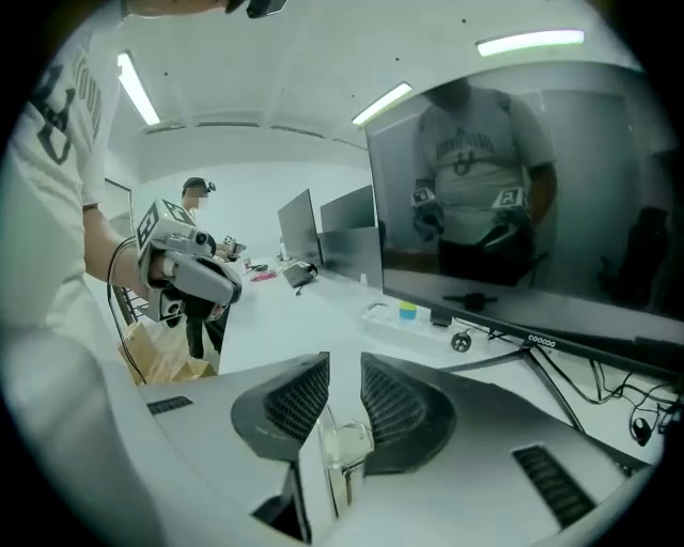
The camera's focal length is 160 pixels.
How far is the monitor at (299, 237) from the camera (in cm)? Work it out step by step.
Physical size ≈ 36.7 cm
Endpoints: (292, 198), (304, 260)
Size in pixels = sqrt((304 - 292)^2 + (260 - 198)^2) = 63 px
Distance = focal length * physical size / size in pixels = 160 * 36.7 / 63 = 93.2 cm
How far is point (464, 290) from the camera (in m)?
0.219
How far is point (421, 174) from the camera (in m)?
0.215
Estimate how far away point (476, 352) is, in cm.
26.5
